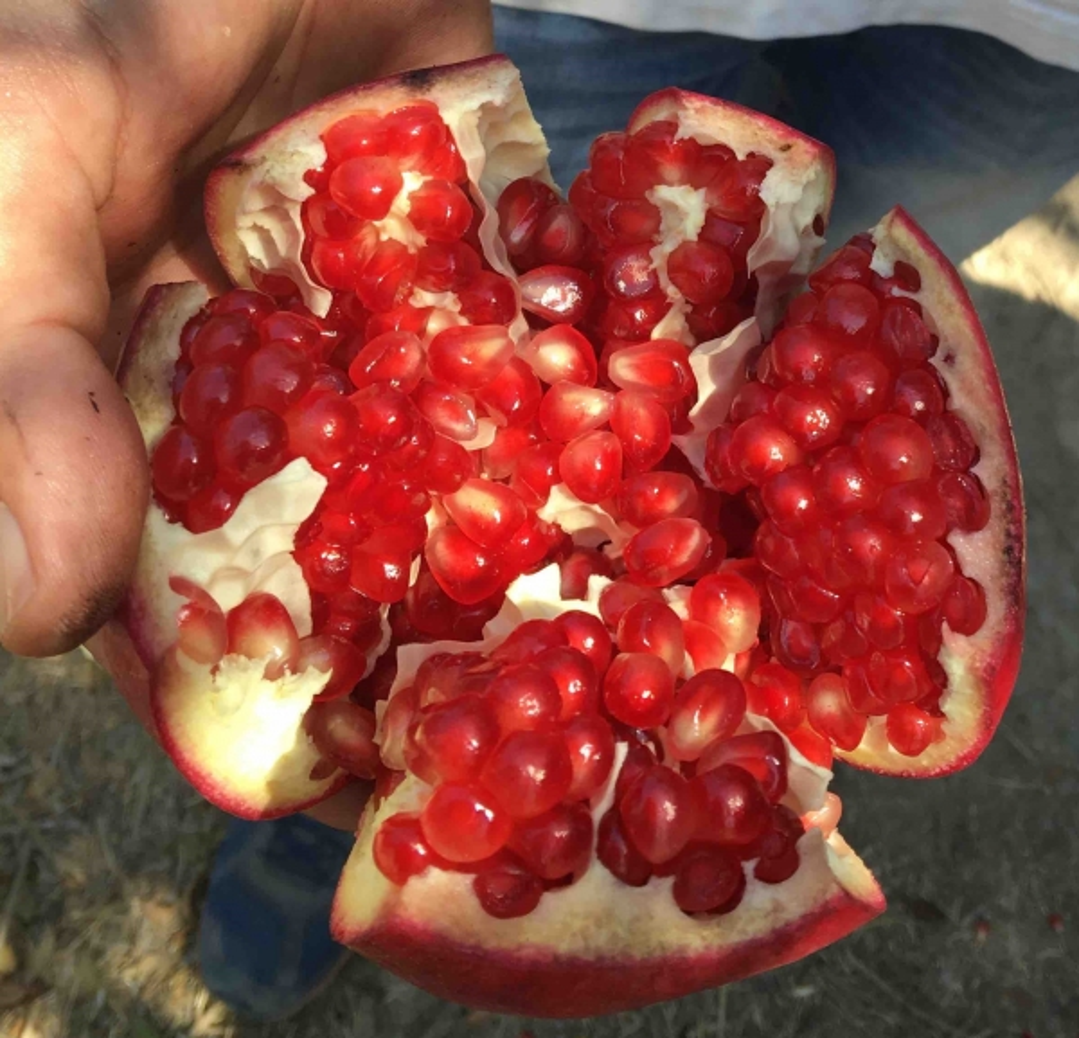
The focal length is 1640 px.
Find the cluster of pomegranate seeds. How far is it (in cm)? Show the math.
Position in the image: (855, 506)
Edge pixels: (844, 247), (858, 740)
Span in the image = sqrt((858 - 844)^2 + (740 - 247)^2) = 493 px
True span ≈ 6.3 cm
Distance = focal length * true span / span in the image = 1640 * 6.3 / 493 = 21.0 cm
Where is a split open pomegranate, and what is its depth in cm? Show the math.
Position in the image: (565, 533)
Edge pixels: (306, 116), (824, 943)
Span in the image = sqrt((824 - 306)^2 + (943 - 116)^2) = 976 px
True span ≈ 12.7 cm
Distance = focal length * true span / span in the image = 1640 * 12.7 / 976 = 21.3 cm
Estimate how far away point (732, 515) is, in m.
0.232
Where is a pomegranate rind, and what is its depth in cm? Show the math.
Position in the image: (977, 553)
Edge pixels: (907, 213), (971, 758)
Span in the image = sqrt((971 - 907)^2 + (758 - 213)^2) = 549 px
True span ≈ 7.2 cm
Distance = focal length * true span / span in the image = 1640 * 7.2 / 549 = 21.5 cm
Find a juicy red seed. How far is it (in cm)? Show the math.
Position in the image: (659, 814)
Edge pixels: (657, 765), (659, 864)
Span in the image = sqrt((659 - 657)^2 + (864 - 765)^2) = 99 px
True span ≈ 1.2 cm
Distance = focal length * true span / span in the image = 1640 * 1.2 / 99 = 19.9 cm
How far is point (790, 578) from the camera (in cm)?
21.1
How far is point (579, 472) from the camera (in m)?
0.216
